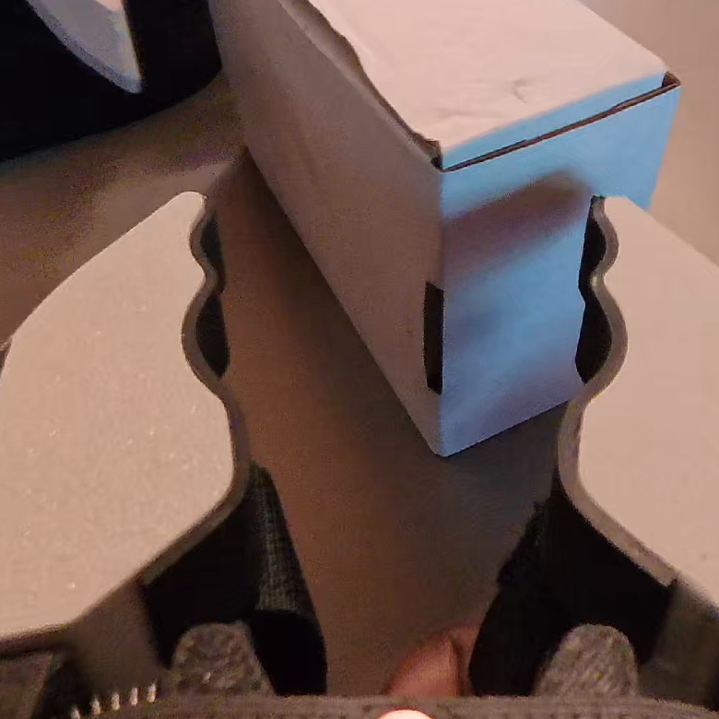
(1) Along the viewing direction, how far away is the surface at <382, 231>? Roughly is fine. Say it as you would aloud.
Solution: Seventeen centimetres
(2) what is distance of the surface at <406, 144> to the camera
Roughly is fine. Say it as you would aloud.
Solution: Thirteen centimetres
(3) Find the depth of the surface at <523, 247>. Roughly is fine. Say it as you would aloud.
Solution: Fifteen centimetres
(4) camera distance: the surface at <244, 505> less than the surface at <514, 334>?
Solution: Yep
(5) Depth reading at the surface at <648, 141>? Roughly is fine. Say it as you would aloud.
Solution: Fourteen centimetres
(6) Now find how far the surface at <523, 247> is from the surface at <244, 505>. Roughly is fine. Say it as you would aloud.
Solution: Nine centimetres
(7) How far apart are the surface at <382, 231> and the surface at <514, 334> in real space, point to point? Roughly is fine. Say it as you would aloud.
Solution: Four centimetres
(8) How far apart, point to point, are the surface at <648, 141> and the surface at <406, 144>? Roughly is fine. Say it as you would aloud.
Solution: Five centimetres
